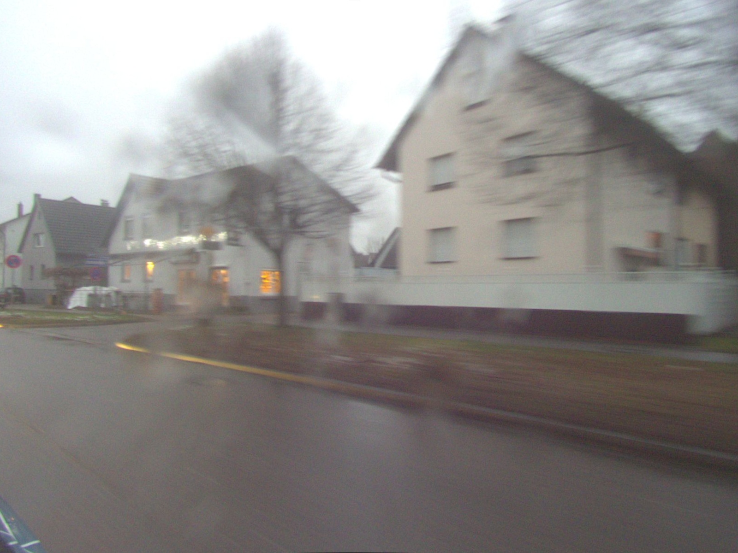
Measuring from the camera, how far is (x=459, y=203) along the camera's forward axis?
17.2 m

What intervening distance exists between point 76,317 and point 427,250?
556 inches

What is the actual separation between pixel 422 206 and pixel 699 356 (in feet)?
40.8

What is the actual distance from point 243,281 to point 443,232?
12.0m

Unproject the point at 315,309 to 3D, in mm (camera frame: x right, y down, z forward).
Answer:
(-2134, 1285, 18436)

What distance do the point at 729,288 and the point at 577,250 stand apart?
499 cm

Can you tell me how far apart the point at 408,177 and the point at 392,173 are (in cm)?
73

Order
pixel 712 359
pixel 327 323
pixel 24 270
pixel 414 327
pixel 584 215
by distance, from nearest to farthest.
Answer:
1. pixel 712 359
2. pixel 414 327
3. pixel 327 323
4. pixel 584 215
5. pixel 24 270

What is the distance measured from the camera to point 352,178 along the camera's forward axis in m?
13.2

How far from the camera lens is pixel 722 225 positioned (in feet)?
84.1

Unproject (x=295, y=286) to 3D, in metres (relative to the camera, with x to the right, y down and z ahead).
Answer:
(-4.24, 0.59, 26.46)

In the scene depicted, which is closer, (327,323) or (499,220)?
(327,323)

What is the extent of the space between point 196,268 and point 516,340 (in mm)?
22331

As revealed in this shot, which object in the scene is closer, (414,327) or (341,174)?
(414,327)

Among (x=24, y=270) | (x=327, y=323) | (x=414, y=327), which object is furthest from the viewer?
(x=24, y=270)

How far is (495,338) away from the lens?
31.1 ft

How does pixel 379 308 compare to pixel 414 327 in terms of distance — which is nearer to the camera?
pixel 414 327

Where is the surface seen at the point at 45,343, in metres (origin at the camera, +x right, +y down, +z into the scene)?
(-7.54, 1.51, 10.55)

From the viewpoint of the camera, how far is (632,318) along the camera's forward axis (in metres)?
11.9

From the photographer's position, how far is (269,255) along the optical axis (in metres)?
25.2

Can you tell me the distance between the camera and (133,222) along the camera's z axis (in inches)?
1214

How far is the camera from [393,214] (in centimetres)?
1935

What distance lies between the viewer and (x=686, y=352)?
24.7ft
